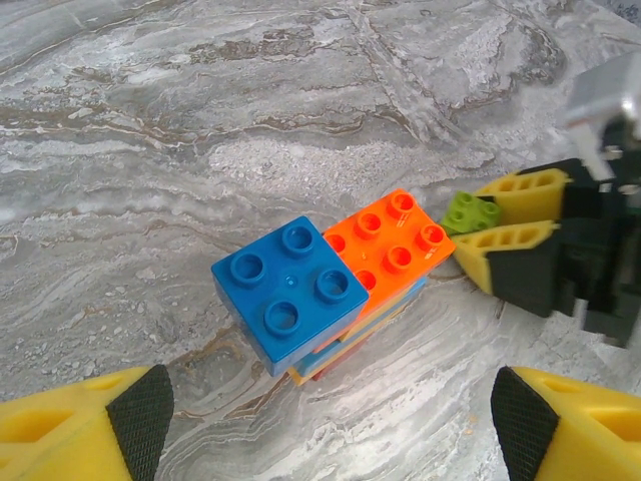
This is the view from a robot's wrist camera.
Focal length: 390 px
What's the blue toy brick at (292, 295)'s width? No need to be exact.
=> 3 cm
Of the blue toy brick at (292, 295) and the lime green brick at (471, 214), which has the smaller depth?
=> the blue toy brick
